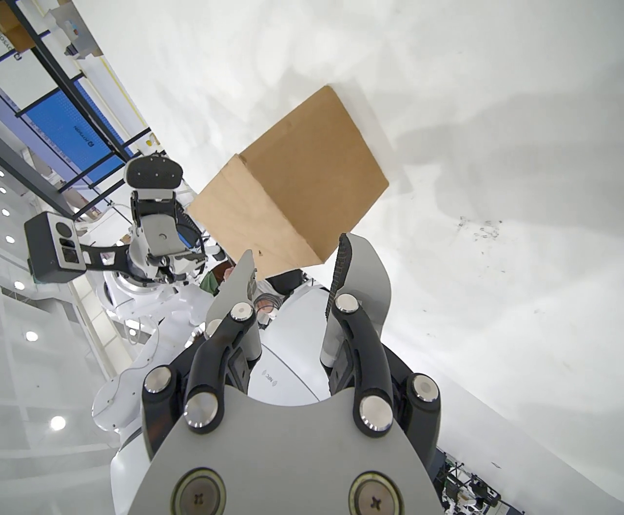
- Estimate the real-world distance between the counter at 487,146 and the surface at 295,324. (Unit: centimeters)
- The distance is about 49.9 centimeters.
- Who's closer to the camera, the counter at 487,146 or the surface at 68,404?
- The counter at 487,146, it seems.
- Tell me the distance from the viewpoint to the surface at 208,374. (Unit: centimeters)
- I'd say 6.4 centimeters.
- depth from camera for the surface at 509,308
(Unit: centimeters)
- 16.4 centimeters, roughly.
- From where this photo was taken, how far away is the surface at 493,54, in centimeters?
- Maybe 8.0 centimeters.
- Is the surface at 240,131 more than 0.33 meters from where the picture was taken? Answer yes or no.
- No.
